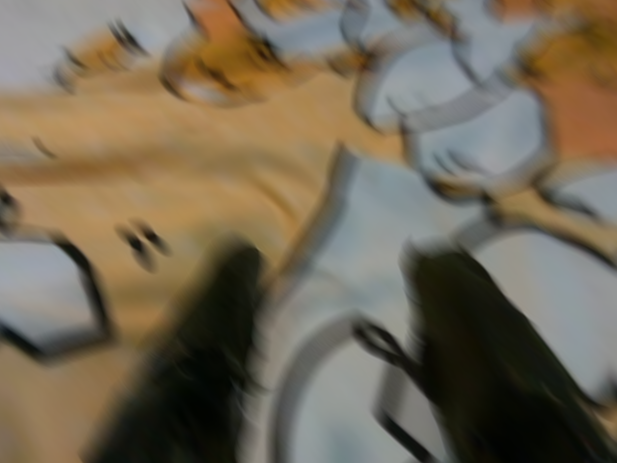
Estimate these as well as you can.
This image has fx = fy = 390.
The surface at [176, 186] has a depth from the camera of 22.5 cm.
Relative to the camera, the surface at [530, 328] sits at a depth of 6.8 cm.
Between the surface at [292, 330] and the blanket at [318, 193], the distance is 7.9 cm.
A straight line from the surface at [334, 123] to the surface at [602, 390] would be 23.1 cm long.
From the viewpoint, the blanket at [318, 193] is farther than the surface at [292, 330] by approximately 3.5 cm.
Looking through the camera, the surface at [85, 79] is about 35.2 cm away.
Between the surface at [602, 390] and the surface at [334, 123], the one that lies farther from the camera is the surface at [334, 123].
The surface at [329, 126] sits 30.6 cm from the camera.
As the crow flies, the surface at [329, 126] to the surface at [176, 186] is 13.4 cm.
